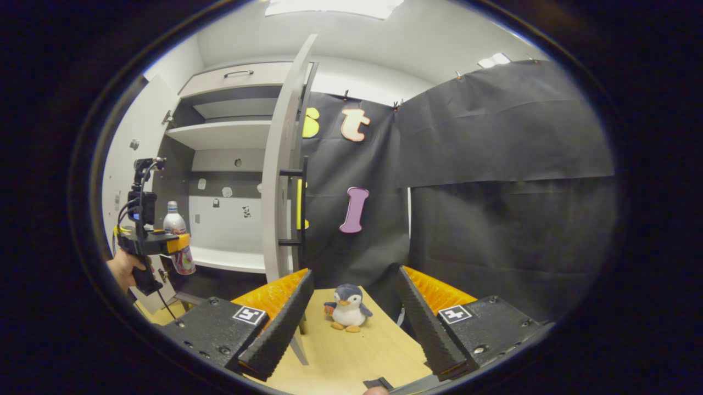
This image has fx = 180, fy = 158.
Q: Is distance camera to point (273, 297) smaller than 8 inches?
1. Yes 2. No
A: 1.
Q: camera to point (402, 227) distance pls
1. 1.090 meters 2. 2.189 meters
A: 1.
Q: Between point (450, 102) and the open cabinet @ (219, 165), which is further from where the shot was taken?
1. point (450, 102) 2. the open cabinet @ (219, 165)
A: 1.
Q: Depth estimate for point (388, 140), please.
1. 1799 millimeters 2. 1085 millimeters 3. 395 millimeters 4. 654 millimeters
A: 2.
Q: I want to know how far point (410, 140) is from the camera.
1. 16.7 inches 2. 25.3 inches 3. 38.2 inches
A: 3.
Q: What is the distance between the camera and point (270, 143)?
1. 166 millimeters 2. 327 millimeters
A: 1.
